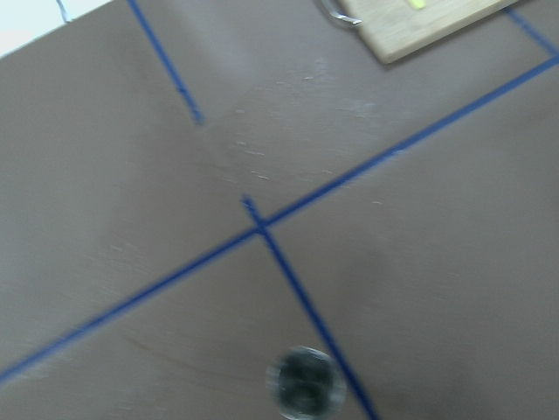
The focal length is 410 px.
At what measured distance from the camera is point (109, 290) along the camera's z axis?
439 millimetres

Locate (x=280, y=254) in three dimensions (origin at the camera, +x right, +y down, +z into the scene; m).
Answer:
(0.001, 0.044, 0.431)

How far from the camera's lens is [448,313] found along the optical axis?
1.290 feet

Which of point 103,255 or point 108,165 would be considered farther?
point 108,165

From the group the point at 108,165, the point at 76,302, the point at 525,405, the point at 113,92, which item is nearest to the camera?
the point at 525,405

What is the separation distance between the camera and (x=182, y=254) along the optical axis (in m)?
0.44

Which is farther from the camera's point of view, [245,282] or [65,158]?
[65,158]

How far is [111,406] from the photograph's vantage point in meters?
0.40

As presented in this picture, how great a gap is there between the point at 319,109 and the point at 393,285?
0.22 m

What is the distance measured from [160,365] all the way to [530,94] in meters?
0.50

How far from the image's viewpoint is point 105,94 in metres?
0.52

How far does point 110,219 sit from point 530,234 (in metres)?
0.45

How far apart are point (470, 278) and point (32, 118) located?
21.85 inches

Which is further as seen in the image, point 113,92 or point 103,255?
point 113,92

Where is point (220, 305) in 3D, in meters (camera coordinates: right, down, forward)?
(-0.061, 0.097, 0.420)

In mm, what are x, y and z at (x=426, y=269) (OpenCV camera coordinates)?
(147, 58, 409)

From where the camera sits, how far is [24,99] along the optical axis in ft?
1.76

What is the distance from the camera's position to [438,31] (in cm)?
47.8

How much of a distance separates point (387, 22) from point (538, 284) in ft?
1.10

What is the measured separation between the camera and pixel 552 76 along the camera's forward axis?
18.14 inches

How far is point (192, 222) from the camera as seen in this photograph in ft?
1.49

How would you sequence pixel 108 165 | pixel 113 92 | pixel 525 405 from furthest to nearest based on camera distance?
pixel 113 92 > pixel 108 165 > pixel 525 405

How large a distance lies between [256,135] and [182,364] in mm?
263
